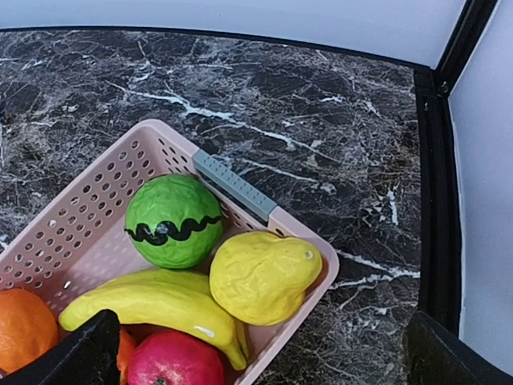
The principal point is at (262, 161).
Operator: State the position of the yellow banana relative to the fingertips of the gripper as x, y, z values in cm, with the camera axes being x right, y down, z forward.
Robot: (-7.5, 4.9, 13.2)
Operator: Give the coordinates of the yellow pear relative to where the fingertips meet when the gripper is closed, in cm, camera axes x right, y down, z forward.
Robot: (0.2, 2.4, 12.6)
